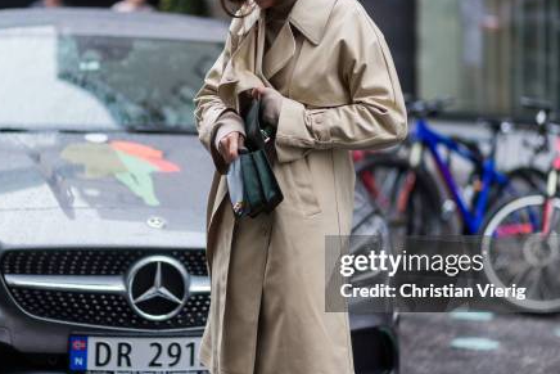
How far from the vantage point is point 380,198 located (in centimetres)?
831

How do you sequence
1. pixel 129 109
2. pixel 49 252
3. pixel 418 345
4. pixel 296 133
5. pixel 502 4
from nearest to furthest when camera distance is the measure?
pixel 296 133, pixel 49 252, pixel 129 109, pixel 418 345, pixel 502 4

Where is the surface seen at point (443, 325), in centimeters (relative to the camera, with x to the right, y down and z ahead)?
(84, 71, 725)

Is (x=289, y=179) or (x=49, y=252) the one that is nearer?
(x=289, y=179)

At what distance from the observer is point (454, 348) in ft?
21.8

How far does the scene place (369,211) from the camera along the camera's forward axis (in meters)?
5.03

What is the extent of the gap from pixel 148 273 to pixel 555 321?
3506 mm

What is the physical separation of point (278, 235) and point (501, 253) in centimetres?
395

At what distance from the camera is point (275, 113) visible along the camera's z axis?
11.0 feet

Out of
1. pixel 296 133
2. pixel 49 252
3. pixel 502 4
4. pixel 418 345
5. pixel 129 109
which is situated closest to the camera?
pixel 296 133

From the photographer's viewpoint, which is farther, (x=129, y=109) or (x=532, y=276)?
(x=532, y=276)

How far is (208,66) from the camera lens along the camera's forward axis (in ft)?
19.4

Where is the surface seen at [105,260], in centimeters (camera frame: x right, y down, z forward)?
(-55, 23, 442)

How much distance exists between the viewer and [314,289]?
3365mm

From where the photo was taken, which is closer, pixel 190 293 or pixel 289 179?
pixel 289 179

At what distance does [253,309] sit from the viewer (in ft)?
11.2

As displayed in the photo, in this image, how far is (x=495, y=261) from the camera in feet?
23.3

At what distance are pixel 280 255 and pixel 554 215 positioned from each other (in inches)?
159

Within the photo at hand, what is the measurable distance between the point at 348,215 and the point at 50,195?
4.91 feet

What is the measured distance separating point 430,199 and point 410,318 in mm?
857

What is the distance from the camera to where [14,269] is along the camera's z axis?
4.38 metres

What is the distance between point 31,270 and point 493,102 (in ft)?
30.0

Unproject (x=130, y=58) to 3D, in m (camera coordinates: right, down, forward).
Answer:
(-0.63, -0.54, 5.88)
